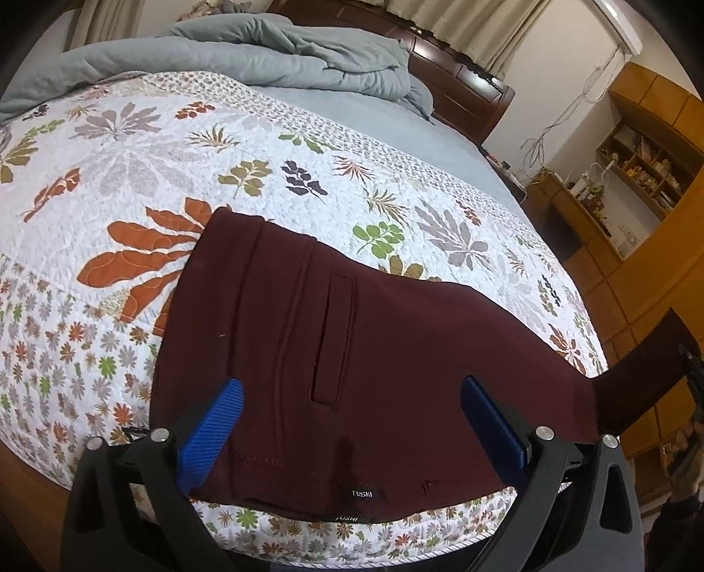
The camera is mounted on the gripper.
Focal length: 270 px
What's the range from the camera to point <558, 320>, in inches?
17.7 inches.

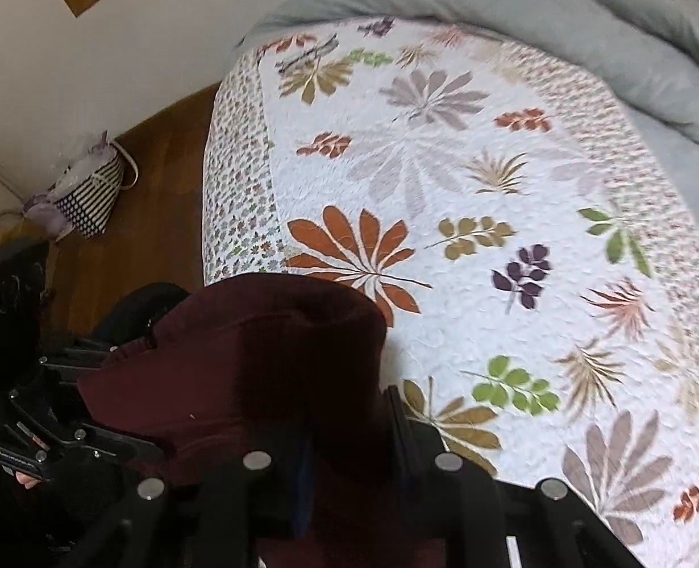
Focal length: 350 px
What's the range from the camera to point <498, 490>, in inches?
2.9 inches.

